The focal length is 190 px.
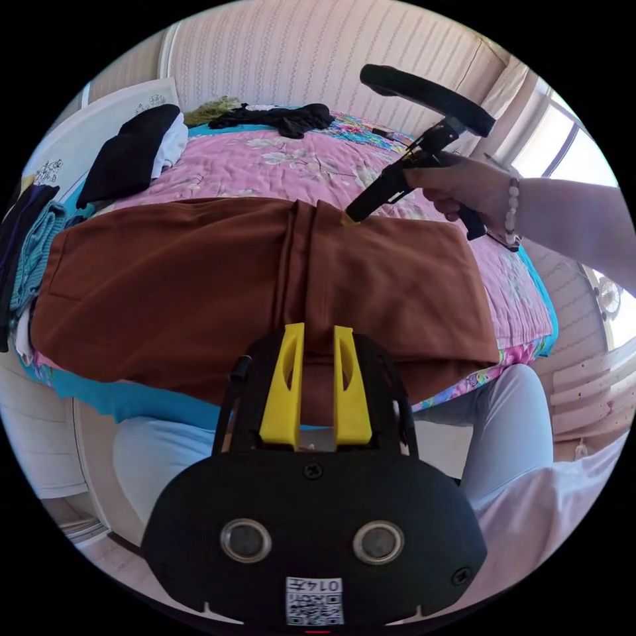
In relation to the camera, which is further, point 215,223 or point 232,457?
point 215,223

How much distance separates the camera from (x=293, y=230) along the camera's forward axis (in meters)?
0.204

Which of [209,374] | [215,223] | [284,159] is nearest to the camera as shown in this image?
[209,374]

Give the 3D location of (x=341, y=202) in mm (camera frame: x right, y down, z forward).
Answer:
(41, -234, 308)

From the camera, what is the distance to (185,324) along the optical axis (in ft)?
0.484

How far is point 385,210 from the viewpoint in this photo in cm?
32.4

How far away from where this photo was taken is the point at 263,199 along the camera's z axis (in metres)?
0.223

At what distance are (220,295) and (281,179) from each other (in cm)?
29.5

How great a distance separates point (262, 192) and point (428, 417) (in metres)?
0.768

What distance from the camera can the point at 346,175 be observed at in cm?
36.7

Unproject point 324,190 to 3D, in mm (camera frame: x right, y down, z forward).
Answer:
(9, -269, 315)

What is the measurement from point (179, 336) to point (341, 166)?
520 millimetres

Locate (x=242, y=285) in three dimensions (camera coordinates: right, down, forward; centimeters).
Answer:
(-7.8, -4.0, 17.4)

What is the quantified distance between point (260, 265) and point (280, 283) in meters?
0.032

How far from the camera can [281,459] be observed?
48mm

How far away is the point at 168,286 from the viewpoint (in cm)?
14.8

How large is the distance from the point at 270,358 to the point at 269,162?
460 mm

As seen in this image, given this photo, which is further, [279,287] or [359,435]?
[279,287]

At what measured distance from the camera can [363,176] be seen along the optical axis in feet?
1.256

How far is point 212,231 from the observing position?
0.573ft

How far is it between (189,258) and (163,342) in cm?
8.9

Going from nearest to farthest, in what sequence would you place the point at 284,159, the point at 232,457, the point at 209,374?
1. the point at 232,457
2. the point at 209,374
3. the point at 284,159

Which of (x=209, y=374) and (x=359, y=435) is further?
(x=209, y=374)
